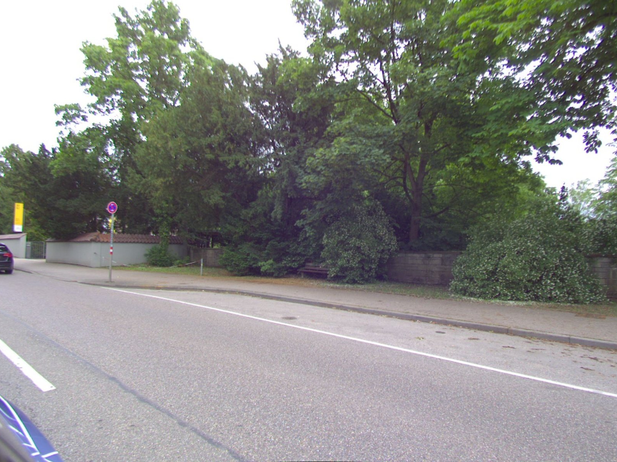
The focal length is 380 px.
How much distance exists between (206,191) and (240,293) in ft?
20.7

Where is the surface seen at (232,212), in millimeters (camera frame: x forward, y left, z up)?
(18429, 3601, 851)

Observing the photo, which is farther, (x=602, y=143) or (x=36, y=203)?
(x=36, y=203)

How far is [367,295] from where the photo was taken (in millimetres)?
11719

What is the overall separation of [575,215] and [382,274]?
6953 millimetres

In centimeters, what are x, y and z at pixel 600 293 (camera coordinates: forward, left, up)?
(1119, -877, -183)

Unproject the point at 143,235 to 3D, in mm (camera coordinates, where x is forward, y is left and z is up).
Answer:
(26442, 11126, -318)

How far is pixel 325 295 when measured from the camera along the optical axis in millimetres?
11689

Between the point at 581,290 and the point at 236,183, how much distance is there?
13.5m

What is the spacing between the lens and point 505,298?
34.0ft

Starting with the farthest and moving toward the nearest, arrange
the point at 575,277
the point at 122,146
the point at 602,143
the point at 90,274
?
1. the point at 122,146
2. the point at 90,274
3. the point at 602,143
4. the point at 575,277

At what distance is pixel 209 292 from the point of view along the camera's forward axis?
42.2ft

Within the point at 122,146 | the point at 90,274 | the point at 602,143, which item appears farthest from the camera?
the point at 122,146

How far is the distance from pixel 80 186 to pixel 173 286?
15.8 metres

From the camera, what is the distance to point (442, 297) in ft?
36.3

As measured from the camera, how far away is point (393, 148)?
11.1 metres

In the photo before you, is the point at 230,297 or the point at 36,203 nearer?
the point at 230,297

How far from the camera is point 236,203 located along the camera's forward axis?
1833 centimetres

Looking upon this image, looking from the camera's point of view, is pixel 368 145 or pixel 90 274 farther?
pixel 90 274

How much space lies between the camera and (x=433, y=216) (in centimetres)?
1697

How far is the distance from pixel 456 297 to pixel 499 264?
1.51m

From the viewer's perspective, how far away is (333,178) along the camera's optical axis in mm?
12836

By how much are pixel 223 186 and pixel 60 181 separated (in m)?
10.9
